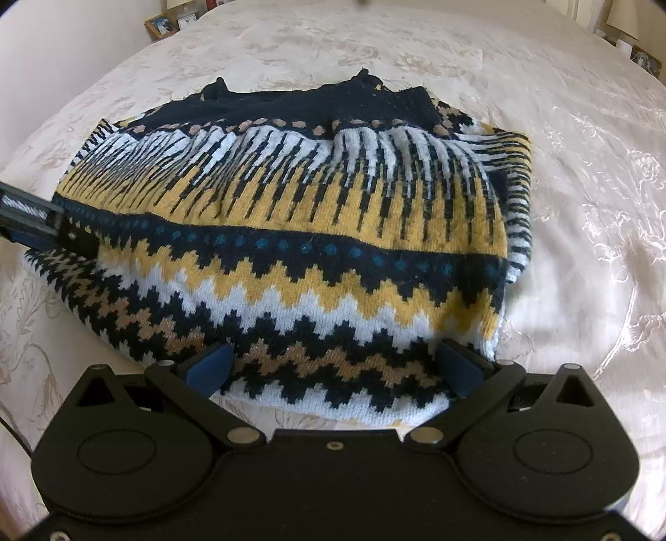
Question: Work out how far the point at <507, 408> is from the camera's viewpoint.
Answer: 7.1 cm

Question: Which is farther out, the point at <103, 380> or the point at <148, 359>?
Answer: the point at <148, 359>

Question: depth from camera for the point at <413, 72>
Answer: 25.7 cm

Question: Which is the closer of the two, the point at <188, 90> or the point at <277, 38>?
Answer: the point at <188, 90>

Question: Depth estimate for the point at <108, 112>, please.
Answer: 31.6 cm

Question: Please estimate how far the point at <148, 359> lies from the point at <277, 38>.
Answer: 51.0 cm

